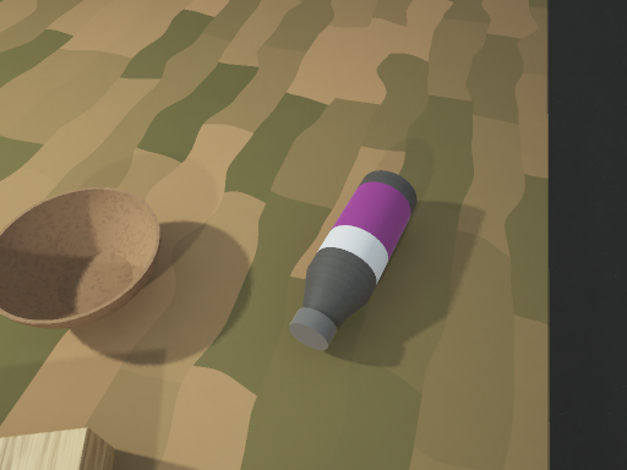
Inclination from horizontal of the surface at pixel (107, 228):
48°
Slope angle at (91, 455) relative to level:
90°
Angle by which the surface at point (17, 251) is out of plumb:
30°
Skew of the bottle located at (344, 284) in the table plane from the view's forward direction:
28°
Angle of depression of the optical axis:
51°
